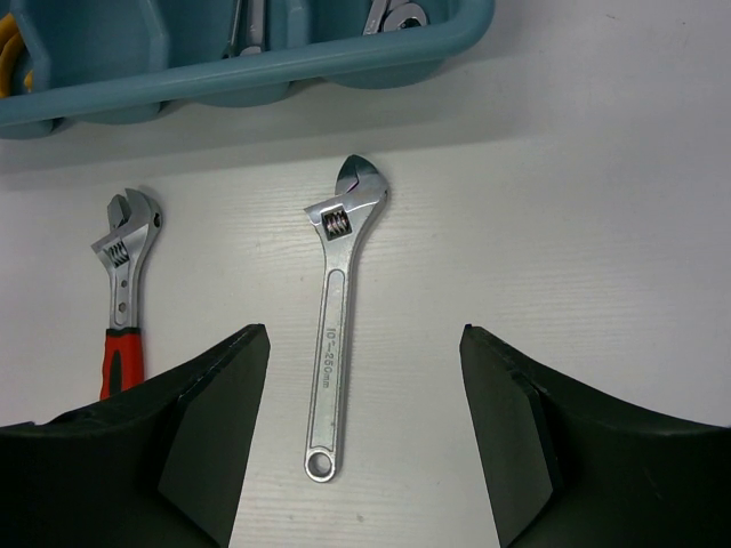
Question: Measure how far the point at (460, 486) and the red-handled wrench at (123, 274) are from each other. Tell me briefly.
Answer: roughly 0.321 metres

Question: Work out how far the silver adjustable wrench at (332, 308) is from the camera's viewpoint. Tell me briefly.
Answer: Maybe 0.340 metres.

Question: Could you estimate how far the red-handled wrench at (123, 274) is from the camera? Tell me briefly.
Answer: It's roughly 0.388 metres from the lens.

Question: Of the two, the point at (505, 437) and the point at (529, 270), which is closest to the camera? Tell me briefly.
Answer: The point at (505, 437), I think.

